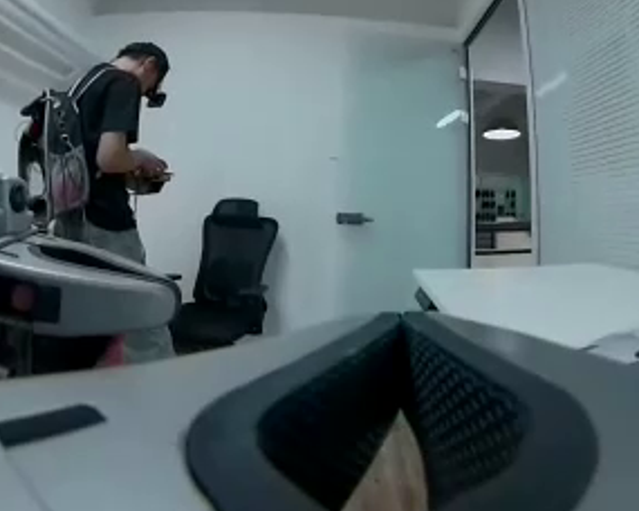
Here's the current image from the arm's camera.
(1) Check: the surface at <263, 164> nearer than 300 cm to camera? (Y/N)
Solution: Y
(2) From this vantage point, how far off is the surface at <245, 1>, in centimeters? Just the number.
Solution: 202.9
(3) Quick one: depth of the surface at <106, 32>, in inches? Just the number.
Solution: 85.3
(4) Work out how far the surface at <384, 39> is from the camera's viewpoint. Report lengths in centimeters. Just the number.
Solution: 193.1
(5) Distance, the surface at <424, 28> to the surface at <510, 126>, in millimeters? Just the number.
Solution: 1034
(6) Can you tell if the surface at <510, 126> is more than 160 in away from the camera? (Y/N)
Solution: N
